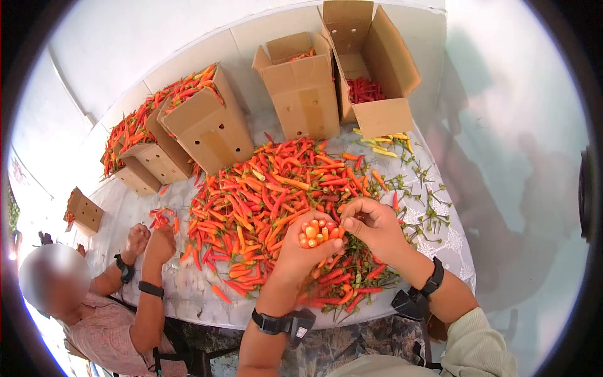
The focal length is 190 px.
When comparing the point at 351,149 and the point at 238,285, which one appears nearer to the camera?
the point at 238,285

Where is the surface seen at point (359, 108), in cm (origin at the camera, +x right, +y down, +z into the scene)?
(12.6, -18.5, 37.3)

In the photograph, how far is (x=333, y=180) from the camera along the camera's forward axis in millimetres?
401

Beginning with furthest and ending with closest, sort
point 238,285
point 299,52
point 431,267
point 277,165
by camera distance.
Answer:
point 299,52 → point 277,165 → point 238,285 → point 431,267

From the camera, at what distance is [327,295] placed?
308 mm

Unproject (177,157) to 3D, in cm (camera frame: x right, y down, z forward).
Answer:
(-38.7, -11.6, 50.4)

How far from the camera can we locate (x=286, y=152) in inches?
17.55

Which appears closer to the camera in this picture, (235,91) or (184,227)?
(184,227)

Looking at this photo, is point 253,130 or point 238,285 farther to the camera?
point 253,130

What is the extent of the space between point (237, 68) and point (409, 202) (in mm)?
671

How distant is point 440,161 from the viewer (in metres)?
0.81

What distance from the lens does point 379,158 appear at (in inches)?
17.91

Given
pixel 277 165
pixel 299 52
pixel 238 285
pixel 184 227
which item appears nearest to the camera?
pixel 238 285

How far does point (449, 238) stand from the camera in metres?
0.31

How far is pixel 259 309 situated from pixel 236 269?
5.03 inches

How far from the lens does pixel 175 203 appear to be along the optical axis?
1.726ft

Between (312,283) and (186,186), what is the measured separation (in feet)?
1.64

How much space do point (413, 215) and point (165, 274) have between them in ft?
2.08

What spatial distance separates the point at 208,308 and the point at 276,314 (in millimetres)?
199

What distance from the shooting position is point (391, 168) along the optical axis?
433mm

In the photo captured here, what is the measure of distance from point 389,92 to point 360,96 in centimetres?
8.8

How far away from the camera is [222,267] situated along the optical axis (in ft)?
1.26

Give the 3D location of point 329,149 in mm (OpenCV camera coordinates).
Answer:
(74, -120, 504)
